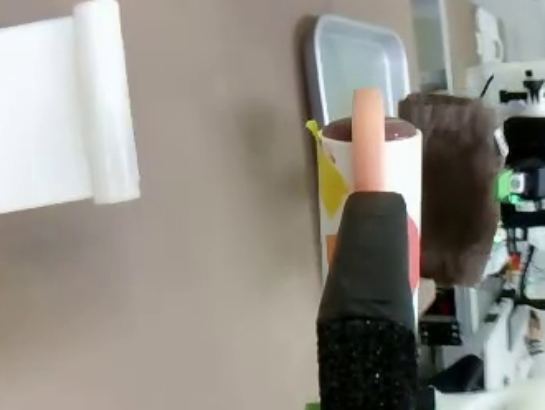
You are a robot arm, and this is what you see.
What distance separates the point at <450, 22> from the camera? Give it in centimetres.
188.4 centimetres.
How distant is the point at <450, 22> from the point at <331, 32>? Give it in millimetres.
1336 millimetres.
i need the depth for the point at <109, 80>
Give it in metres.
0.309 metres.
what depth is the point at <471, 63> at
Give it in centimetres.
205.9 centimetres.
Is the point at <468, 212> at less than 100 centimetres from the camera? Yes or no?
Yes.
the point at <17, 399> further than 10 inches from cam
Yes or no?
Yes.
